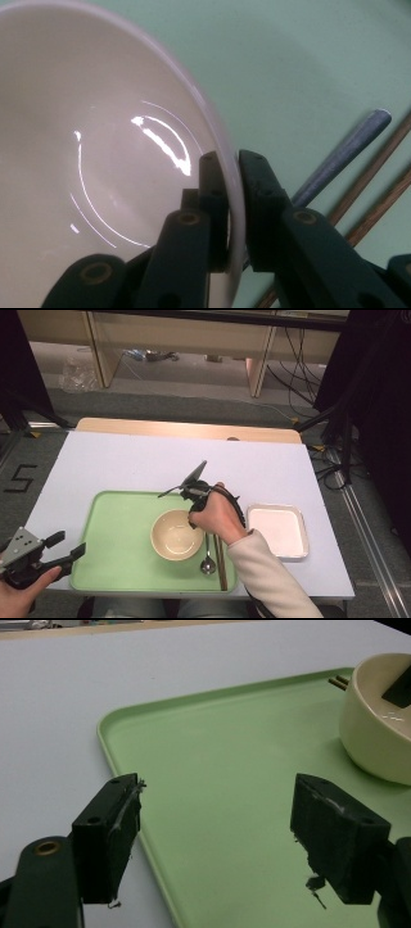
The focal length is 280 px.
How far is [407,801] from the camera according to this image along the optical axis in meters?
0.241

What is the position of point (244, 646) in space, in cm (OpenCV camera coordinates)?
(6.3, -20.7, 45.2)

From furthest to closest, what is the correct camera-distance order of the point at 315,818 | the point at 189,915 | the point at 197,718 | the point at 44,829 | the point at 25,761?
the point at 197,718
the point at 25,761
the point at 44,829
the point at 189,915
the point at 315,818

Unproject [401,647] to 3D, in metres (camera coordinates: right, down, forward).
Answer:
(0.356, -0.230, 0.519)

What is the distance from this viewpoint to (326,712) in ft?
1.071

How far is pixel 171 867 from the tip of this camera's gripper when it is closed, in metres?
0.086

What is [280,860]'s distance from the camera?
190mm

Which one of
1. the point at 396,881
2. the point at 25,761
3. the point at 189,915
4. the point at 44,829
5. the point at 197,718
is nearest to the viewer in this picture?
the point at 396,881

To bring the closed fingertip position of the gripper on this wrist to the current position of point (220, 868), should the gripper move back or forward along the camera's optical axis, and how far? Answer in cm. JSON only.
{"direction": "forward", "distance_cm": 6.7}

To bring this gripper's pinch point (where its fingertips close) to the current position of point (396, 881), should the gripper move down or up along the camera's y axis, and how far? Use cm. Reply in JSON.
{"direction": "down", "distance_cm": 1.6}

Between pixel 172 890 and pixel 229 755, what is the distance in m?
0.132

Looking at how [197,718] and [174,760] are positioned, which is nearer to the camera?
[174,760]

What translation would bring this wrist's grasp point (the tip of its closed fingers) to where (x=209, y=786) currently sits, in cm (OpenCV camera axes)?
(-0.1, 0.2, 11.5)

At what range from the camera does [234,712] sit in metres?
0.306

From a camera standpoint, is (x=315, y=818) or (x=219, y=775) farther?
(x=219, y=775)

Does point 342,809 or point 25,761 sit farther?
point 25,761

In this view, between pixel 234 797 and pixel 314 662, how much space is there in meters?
0.319

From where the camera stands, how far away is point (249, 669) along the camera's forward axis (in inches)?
15.51

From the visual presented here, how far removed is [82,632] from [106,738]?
1.107 ft

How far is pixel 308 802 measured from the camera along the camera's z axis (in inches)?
3.72

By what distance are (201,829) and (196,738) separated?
102mm

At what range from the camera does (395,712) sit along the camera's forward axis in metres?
0.284

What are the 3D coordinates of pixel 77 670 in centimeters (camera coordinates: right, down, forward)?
(-16.1, -13.0, 34.4)

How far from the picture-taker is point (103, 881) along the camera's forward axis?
7.0 cm

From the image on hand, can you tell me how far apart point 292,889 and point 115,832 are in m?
0.142

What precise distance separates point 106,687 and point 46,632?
0.257 m

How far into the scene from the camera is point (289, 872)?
0.605 feet
